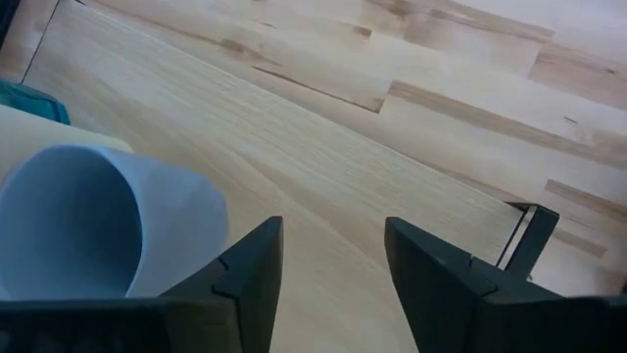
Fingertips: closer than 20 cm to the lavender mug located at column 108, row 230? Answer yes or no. Yes.
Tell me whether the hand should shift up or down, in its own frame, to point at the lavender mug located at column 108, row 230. Down.
